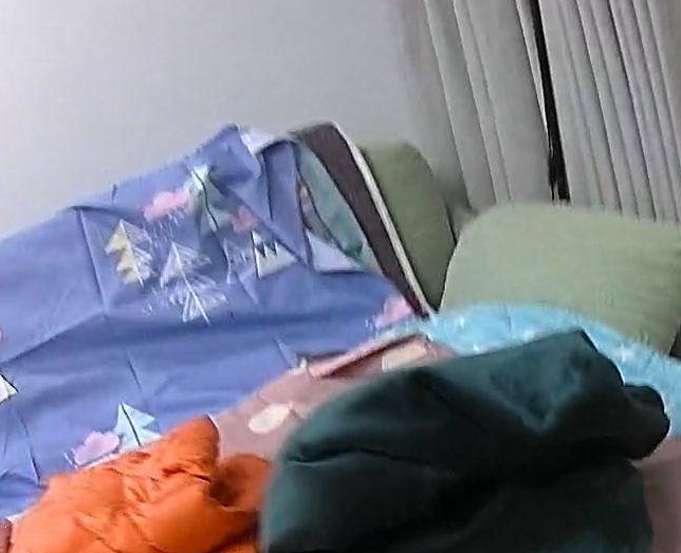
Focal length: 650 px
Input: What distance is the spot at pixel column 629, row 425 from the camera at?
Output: It's 33.5cm away.
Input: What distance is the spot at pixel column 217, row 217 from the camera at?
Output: It's 120.5cm away.
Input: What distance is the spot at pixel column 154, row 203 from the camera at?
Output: It's 119.7cm away.
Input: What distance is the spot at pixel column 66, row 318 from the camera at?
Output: It's 111.6cm away.
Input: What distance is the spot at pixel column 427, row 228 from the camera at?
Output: It's 131.4cm away.
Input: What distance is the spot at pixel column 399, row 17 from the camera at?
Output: It's 152.9cm away.
